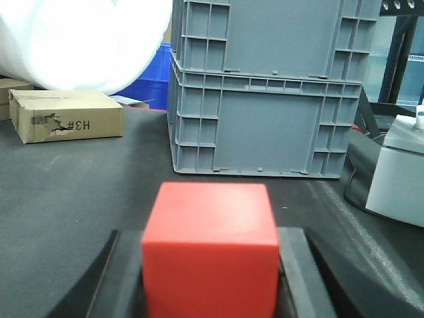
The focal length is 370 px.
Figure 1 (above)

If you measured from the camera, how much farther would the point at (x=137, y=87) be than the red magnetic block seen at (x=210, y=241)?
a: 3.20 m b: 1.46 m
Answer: b
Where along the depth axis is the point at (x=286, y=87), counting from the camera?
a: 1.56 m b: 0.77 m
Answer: b
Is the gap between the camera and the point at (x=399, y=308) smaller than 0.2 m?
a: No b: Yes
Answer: b
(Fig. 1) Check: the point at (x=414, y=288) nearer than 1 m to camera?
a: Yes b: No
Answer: a
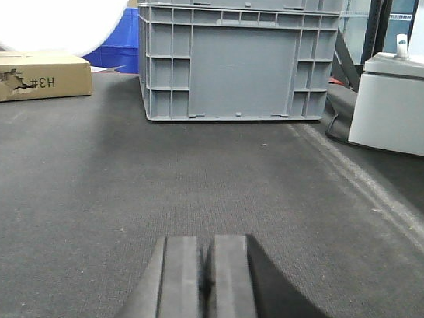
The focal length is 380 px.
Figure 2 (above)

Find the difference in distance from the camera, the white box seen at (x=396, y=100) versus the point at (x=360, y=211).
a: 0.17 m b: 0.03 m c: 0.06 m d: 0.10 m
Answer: a
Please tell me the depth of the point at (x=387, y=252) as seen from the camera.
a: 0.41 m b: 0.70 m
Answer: a
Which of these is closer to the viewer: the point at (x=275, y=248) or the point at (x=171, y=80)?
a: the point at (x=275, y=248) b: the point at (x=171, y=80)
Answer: a
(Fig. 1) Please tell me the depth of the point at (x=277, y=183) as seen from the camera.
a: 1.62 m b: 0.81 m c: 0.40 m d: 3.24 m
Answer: b
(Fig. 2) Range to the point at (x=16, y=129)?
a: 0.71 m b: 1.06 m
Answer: a
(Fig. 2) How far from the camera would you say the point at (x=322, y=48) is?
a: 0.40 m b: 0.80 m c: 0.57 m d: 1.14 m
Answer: b
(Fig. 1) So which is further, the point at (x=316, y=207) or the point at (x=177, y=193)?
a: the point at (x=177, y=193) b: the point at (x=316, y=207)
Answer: b
